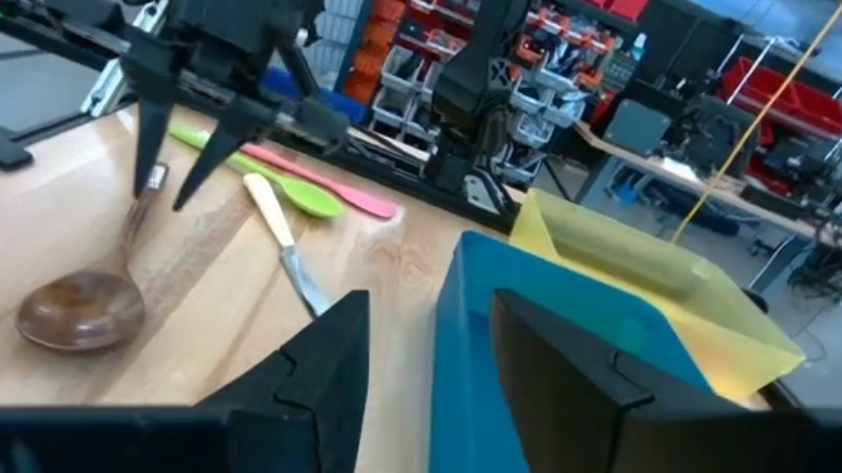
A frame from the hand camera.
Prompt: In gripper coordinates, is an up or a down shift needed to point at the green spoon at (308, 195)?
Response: The gripper should go down.

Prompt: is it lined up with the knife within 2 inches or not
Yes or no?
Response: no

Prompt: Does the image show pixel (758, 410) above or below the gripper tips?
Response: In the image, pixel (758, 410) is below the gripper tips.

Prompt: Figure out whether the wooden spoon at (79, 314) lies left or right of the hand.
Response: Hmm, left.

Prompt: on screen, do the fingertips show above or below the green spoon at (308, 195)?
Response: In the camera image, the fingertips are below the green spoon at (308, 195).

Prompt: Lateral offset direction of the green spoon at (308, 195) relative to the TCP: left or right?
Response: Left, I think.

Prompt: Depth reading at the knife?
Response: About 17.4 inches.

